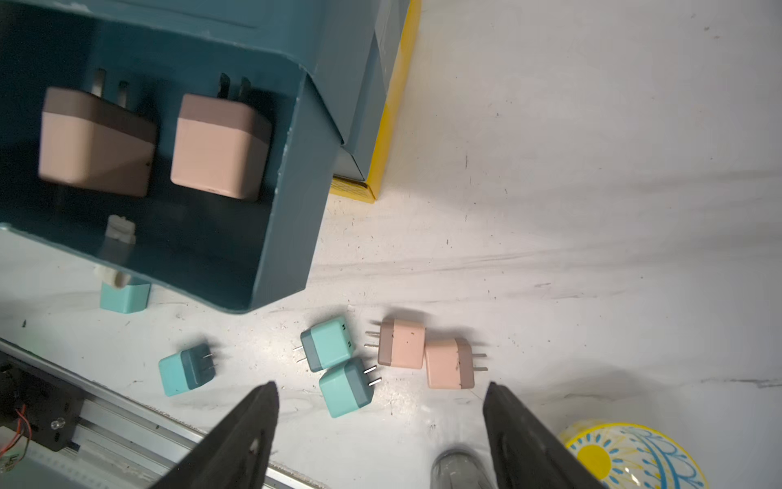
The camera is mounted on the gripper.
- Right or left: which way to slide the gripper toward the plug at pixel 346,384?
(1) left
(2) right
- 1
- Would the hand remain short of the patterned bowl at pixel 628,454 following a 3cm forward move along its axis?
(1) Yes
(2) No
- 1
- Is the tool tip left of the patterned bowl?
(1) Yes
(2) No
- 1
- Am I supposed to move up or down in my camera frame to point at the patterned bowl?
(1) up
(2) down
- 2
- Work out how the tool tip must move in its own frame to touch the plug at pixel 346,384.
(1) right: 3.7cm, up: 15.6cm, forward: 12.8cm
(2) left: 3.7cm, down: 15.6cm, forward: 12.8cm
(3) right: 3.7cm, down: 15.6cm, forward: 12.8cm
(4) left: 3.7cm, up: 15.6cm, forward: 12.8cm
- 2
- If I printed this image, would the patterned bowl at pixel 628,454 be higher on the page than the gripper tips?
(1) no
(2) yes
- 1
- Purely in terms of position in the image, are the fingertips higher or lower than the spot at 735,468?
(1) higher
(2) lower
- 1
